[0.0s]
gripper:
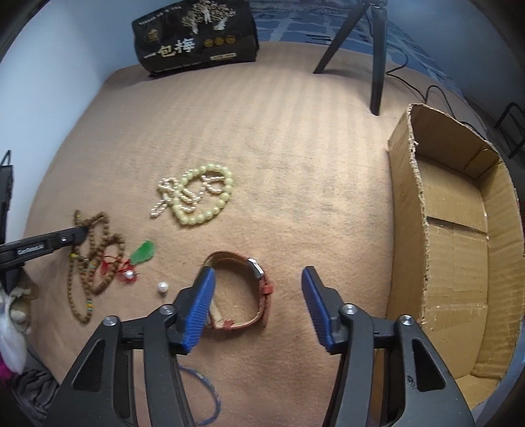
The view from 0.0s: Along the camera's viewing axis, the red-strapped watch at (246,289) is 14.7 cm out.
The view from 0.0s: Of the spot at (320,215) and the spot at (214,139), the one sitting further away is the spot at (214,139).
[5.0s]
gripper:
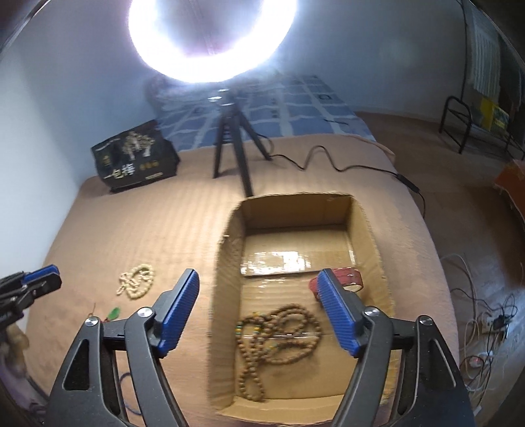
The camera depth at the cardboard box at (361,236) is 23.5 cm.
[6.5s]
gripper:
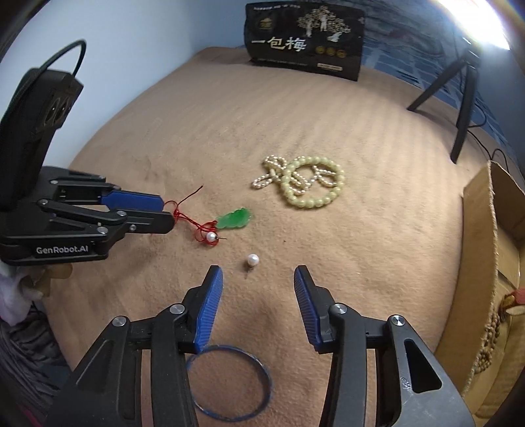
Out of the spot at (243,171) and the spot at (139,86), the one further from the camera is the spot at (139,86).
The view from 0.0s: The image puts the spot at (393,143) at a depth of 15.6 cm.
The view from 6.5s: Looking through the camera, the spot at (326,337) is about 6.3 cm away.
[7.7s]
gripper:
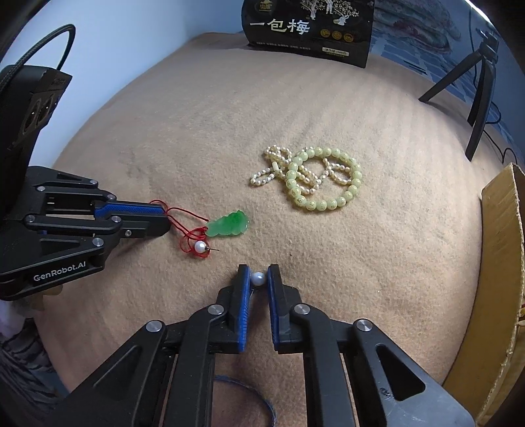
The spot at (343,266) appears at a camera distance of 11.9 cm.
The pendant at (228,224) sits 14.0 cm from the camera.
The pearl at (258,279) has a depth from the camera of 11.7 cm.
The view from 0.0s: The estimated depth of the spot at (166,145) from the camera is 21.7 cm.
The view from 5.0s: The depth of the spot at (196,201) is 39.1 cm.
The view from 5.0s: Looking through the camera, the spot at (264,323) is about 21.1 cm away.
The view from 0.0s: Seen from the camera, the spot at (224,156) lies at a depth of 19.7 cm.
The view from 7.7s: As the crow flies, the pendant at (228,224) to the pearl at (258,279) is 4.5 cm.
